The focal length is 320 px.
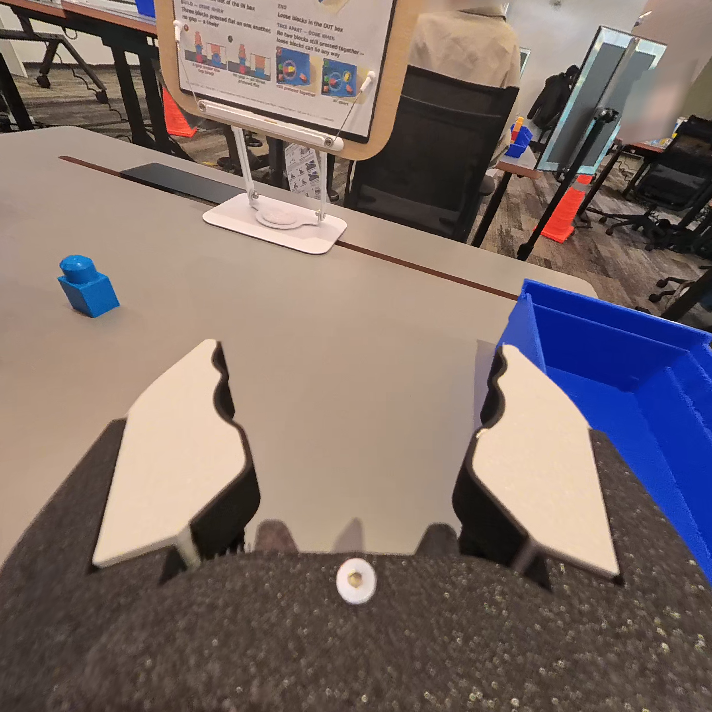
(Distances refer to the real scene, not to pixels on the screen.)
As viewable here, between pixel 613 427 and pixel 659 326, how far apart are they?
125 millimetres

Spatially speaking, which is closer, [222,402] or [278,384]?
[222,402]

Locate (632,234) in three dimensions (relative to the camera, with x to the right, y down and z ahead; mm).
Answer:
(3096, -1351, 3579)

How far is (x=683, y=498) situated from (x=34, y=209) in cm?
89.4

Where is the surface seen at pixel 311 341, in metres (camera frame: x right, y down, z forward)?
(-0.053, -0.017, 0.385)

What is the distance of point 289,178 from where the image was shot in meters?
1.869

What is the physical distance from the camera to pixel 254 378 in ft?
1.087

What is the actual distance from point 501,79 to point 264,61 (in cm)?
94.1

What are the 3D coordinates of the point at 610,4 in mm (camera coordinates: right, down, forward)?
(3825, -5265, 4858)

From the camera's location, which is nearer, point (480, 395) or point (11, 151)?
point (480, 395)

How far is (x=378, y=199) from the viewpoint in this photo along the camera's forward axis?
128.6 cm

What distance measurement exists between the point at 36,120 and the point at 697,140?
5.814m

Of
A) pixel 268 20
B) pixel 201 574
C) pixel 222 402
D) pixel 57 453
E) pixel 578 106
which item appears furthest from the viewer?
pixel 578 106

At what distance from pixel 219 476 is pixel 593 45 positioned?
122.4 cm

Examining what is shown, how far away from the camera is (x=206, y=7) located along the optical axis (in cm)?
41.6

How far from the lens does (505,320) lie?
19.38 inches

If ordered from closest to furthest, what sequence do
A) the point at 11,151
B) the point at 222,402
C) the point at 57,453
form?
the point at 222,402
the point at 57,453
the point at 11,151

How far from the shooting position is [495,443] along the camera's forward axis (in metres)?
0.077

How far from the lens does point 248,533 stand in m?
0.229

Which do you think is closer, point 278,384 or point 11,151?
point 278,384

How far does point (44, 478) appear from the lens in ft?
0.764

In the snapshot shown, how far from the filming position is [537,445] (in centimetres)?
7.7

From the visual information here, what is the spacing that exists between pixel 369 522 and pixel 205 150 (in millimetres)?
3857
